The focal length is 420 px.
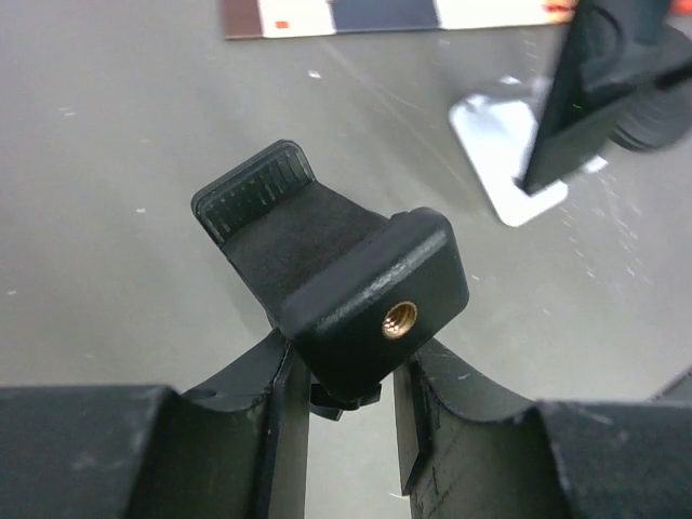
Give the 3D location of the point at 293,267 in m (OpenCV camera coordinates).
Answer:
(-0.014, 0.002, 0.104)

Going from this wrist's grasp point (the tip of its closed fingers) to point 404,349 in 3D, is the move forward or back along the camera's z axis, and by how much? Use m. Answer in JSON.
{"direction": "back", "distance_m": 0.060}

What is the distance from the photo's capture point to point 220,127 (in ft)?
1.051

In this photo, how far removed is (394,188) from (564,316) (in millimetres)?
191

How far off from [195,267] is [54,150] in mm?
129

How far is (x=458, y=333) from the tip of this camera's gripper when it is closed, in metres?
0.229

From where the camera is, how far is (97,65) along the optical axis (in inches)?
12.01

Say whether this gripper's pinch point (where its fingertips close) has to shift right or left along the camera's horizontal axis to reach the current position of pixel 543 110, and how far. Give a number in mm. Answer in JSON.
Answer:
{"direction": "right", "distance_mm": 109}

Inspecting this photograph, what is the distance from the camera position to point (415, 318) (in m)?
0.085

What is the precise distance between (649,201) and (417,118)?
0.233 m

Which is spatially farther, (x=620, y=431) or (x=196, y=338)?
(x=196, y=338)

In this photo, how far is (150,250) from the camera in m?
0.313

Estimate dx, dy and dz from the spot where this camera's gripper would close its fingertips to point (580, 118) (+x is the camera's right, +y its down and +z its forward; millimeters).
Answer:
(138, -106, 106)

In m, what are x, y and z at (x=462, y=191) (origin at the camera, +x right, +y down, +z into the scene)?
(0.093, -0.057, 0.355)

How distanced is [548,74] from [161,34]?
0.319 meters

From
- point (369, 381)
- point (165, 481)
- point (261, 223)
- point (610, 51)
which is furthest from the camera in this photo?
point (610, 51)

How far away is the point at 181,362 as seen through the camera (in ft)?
1.043

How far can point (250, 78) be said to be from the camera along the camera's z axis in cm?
32.4

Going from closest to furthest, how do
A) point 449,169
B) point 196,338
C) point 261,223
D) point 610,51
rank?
point 261,223, point 610,51, point 196,338, point 449,169

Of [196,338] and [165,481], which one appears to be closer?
[165,481]

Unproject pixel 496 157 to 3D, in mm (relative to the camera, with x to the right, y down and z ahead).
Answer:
(121, -86, 352)

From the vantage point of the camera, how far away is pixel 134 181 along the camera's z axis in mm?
311

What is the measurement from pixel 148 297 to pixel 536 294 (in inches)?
12.52

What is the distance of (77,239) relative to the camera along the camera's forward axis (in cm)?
30.4

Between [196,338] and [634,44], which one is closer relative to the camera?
[634,44]

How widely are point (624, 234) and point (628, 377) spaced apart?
13.3cm

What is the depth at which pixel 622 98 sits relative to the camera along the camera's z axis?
26.5cm
